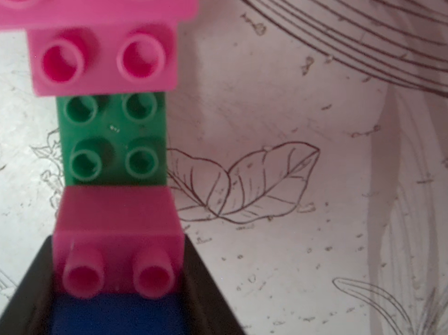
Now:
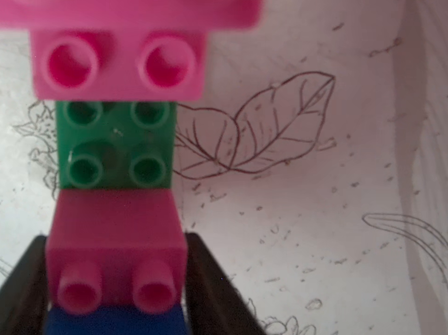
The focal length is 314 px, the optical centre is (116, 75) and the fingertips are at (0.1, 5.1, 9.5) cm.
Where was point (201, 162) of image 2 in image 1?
[193, 206]
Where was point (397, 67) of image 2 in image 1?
[374, 150]
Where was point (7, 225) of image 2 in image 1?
[9, 236]
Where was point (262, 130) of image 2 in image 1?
[251, 186]
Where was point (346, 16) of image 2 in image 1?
[334, 100]
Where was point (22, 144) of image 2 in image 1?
[36, 164]
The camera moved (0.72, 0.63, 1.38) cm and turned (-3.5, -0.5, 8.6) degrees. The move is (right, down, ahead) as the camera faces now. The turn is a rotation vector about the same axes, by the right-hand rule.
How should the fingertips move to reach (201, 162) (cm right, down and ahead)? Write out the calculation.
Match in image 1: (193, 206)
Lens distortion: small, but non-square pixels can throw off triangulation
Depth: about 10.8 cm
Right of the camera: about 3.0 cm
Down from the camera: about 2.8 cm
Offset = (right, down, depth) - fingertips = (3.0, 2.8, 10.8) - (0.1, 5.1, 9.5) = (2.9, -2.3, 1.3) cm
Between the fingers? no
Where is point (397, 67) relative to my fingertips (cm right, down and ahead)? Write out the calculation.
Match in image 1: (374, 150)
Lens distortion: small, but non-square pixels can throw off triangulation
Depth: about 9.9 cm
Right of the camera = (x - centre x) * depth / focal length = (397 - 116) * 9.9 / 314 = 8.9 cm
Down from the camera = (y - centre y) * depth / focal length = (67 - 75) * 9.9 / 314 = -0.3 cm
Offset = (right, down, depth) - fingertips = (8.9, -0.3, 9.9) - (0.1, 5.1, 9.5) = (8.8, -5.4, 0.4) cm
Between the fingers? no
